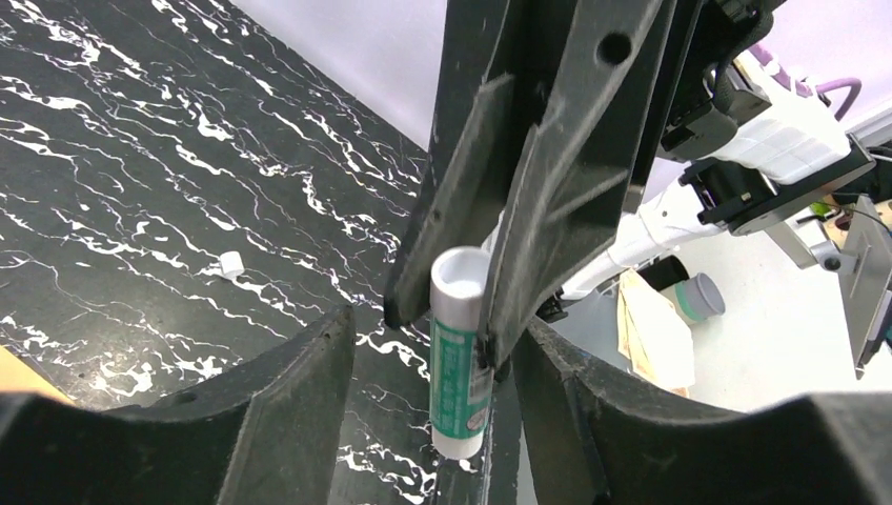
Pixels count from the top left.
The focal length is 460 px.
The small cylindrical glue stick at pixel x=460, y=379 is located 1.2 in from the end effector's fingertips.
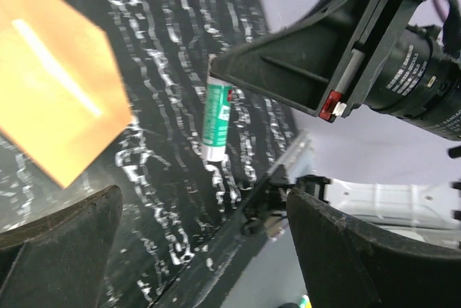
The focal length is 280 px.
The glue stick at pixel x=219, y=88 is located 3.5 in from the end effector's fingertips.
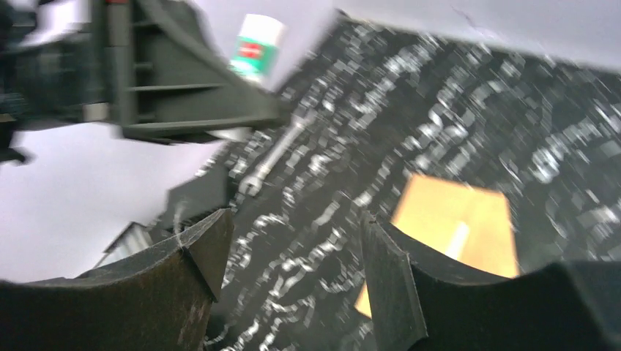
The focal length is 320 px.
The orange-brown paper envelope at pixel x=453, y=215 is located 14.0 in from the end effector's fingertips.
